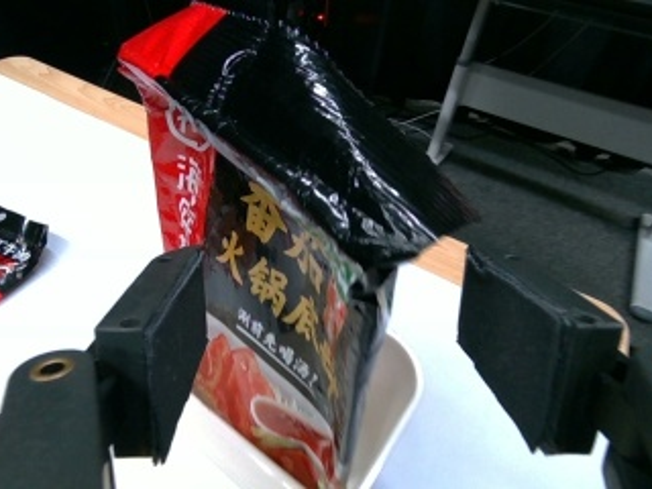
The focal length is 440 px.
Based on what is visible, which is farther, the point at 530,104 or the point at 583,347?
the point at 530,104

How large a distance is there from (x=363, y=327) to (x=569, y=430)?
0.139 ft

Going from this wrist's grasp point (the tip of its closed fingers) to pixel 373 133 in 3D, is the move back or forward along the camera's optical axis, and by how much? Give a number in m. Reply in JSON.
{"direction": "back", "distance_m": 0.019}

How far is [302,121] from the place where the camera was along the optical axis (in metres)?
0.10

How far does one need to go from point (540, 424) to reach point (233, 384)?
13.7cm

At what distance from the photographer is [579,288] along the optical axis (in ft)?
4.43

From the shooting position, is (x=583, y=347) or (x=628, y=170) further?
(x=628, y=170)

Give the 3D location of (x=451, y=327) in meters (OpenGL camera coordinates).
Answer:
(0.090, -0.060, -0.327)

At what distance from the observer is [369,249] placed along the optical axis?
0.263ft

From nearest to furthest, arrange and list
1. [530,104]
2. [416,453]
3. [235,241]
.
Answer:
[235,241], [416,453], [530,104]

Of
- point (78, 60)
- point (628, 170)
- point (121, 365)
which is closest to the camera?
point (121, 365)

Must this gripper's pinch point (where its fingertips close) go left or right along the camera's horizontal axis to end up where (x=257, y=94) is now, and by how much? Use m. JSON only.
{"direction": "left", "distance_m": 0.018}

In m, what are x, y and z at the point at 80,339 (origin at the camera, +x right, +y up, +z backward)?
(-0.159, -0.061, -0.275)

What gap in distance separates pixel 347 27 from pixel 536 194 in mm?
1027

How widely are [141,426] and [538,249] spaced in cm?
155.6

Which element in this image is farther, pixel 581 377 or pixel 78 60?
pixel 78 60

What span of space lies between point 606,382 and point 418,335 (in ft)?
0.83

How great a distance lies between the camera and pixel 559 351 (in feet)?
0.23

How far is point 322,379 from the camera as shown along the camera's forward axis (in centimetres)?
14.5

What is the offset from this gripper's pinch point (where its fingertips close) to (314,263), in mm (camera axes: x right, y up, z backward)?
(-4, 1, -22)

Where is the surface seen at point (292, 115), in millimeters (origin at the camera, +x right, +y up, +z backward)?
(-8, 30, -102)

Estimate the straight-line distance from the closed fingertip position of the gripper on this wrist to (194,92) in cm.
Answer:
6.3

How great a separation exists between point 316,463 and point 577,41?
1.90 m

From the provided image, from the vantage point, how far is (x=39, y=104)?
474 millimetres

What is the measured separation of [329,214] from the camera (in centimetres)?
8.6

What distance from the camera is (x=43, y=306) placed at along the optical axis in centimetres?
28.8

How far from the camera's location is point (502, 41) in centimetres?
160.8
